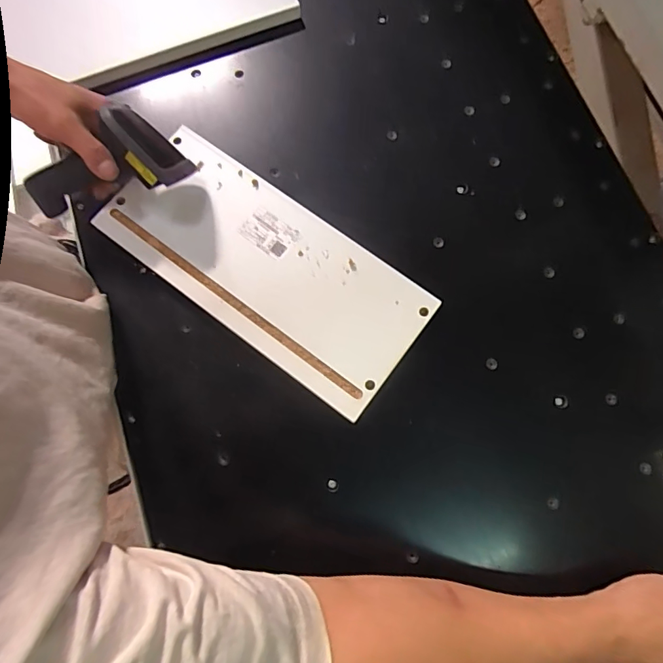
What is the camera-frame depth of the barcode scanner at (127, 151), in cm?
47.1
